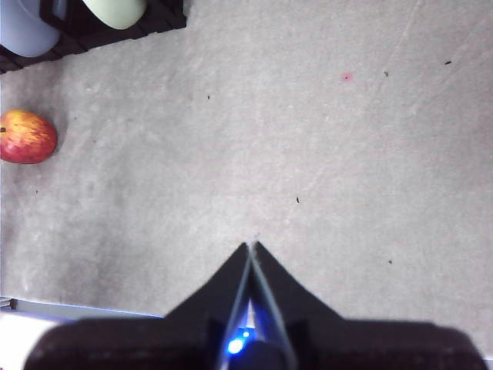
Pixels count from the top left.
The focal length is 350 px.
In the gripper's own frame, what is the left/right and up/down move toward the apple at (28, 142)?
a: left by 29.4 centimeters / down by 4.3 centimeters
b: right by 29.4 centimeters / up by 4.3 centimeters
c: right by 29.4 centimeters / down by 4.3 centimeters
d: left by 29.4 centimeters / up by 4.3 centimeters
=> a
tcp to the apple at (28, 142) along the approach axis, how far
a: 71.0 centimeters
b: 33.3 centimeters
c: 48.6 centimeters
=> b
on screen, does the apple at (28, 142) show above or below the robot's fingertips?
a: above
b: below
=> a
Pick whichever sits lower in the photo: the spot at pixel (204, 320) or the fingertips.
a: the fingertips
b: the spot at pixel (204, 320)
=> b
